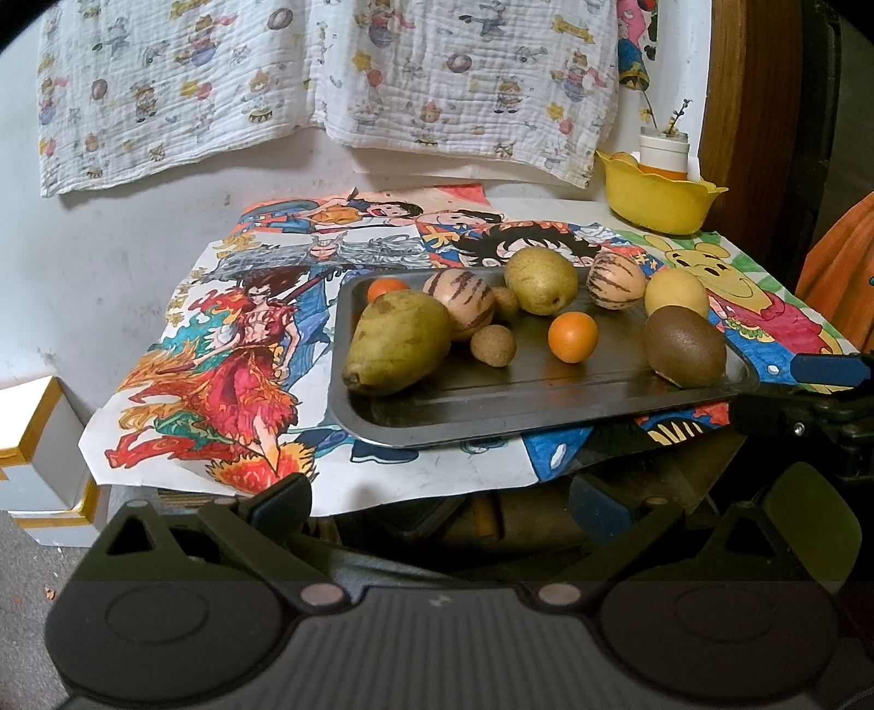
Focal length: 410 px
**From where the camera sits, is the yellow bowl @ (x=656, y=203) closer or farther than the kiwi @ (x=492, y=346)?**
farther

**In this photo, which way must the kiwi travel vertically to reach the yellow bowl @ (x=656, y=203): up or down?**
up

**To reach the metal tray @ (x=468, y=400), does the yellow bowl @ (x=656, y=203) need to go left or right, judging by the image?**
left

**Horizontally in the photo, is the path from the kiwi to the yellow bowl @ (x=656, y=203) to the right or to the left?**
right

